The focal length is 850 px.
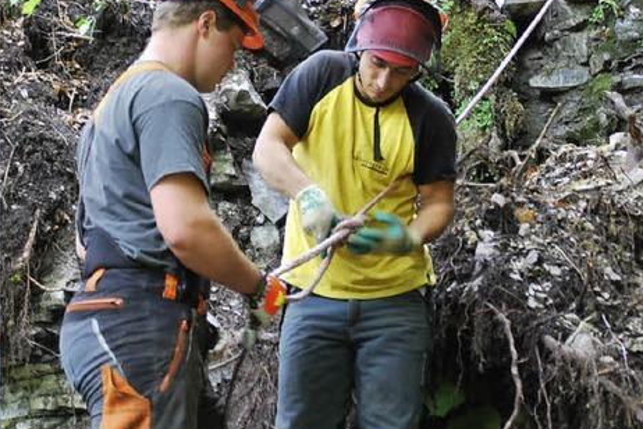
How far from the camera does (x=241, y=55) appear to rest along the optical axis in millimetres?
6665

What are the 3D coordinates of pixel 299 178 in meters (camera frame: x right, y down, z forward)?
(-0.09, -0.15, 3.57)

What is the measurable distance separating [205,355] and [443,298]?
1648 millimetres

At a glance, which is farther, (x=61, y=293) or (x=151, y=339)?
(x=61, y=293)

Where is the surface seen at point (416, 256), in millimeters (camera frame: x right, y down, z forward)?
(435, 194, 3870)

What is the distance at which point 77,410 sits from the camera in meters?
5.55

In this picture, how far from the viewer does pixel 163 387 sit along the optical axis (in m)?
2.83

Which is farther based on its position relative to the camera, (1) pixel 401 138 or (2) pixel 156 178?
(1) pixel 401 138

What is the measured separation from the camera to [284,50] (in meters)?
3.97

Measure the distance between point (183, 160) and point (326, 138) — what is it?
119cm

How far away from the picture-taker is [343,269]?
376 centimetres

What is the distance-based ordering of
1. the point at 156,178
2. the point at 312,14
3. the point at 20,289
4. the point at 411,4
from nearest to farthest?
the point at 156,178, the point at 411,4, the point at 20,289, the point at 312,14

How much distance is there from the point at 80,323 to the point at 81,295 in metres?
0.10

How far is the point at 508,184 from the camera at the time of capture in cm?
488

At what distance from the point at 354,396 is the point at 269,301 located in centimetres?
128

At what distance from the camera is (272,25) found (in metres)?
3.74

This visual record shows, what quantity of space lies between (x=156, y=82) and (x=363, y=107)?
1.21m

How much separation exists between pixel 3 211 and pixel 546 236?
344cm

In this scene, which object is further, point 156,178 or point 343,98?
point 343,98

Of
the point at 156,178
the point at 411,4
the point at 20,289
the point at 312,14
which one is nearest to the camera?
the point at 156,178

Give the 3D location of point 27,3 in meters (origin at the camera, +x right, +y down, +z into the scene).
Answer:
(-2.06, -1.47, 5.99)

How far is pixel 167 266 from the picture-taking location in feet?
9.43

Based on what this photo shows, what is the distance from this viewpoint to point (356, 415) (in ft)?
13.1
